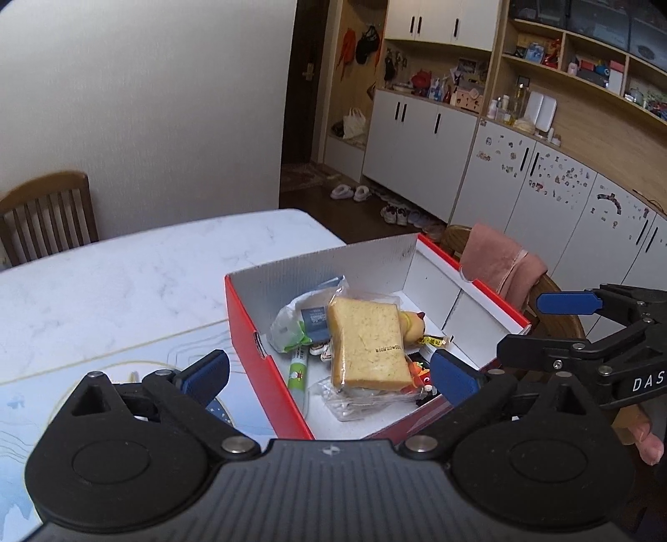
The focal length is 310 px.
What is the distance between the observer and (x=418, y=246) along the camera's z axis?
0.440 meters

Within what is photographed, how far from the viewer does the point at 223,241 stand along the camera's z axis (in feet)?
1.823

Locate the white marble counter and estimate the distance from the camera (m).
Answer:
(125, 284), 0.429 m

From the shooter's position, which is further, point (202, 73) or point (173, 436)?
point (202, 73)

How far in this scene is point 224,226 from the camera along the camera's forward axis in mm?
602

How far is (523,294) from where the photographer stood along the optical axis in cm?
56.8

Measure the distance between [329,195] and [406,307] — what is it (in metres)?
2.354

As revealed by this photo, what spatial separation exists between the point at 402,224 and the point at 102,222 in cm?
202.5

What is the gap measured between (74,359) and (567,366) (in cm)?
49.8

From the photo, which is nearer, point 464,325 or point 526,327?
point 526,327

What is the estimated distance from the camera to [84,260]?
45.6 centimetres

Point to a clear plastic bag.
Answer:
(366, 346)

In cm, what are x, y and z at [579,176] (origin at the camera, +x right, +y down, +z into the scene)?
(133.4, -54.3, 121.0)

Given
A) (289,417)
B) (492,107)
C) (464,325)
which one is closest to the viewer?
(289,417)

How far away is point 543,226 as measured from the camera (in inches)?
58.37

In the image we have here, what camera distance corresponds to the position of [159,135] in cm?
98.2

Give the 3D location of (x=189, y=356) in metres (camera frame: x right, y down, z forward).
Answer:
(-0.174, 0.097, 0.350)

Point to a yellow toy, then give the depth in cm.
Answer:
(412,325), 37.4 cm

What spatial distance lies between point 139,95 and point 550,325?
1425mm

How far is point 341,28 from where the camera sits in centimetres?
227.7
